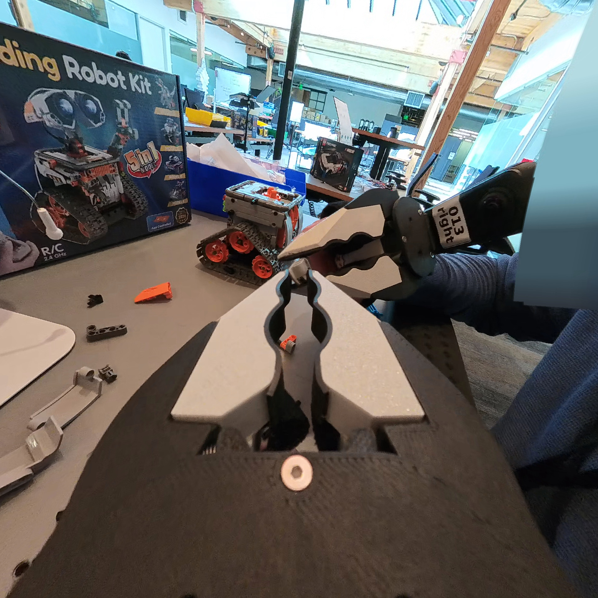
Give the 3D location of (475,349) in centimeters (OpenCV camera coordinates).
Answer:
(117.3, 33.9, 167.1)

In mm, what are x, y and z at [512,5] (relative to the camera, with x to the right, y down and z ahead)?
(3188, -4389, 3751)

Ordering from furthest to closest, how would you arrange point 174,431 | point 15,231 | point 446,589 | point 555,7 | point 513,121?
point 513,121 → point 555,7 → point 15,231 → point 174,431 → point 446,589

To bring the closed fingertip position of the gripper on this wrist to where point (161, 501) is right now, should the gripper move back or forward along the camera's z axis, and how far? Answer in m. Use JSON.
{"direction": "back", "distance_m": 0.106}

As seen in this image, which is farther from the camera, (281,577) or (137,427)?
(137,427)

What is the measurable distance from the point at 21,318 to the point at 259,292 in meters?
0.285

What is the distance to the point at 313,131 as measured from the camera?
4943 millimetres

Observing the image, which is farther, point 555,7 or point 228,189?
point 555,7

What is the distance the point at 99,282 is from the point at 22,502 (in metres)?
0.233

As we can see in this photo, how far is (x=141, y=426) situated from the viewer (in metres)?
0.061

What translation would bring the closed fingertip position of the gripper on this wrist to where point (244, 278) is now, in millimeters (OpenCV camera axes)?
(-83, -16, 233)

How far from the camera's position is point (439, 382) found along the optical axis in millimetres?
72

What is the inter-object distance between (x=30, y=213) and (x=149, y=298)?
15.7 cm

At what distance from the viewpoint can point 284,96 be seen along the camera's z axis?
1.331 metres

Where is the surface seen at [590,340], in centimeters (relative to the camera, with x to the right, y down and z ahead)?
(26.8, 3.9, 23.1)

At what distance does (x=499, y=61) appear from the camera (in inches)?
184.03

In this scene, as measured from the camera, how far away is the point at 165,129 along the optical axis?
385 millimetres

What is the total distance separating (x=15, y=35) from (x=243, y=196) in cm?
24.0

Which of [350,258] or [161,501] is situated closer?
[161,501]

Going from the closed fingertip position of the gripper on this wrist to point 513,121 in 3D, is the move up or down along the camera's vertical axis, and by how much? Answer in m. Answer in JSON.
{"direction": "up", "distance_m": 3.009}

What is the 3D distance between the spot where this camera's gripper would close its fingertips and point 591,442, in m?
0.250

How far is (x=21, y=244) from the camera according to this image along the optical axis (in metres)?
0.284

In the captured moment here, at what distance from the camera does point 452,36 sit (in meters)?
4.558

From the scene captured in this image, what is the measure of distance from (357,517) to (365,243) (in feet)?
0.617

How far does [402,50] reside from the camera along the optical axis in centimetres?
482.6

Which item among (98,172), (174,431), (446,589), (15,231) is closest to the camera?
(446,589)
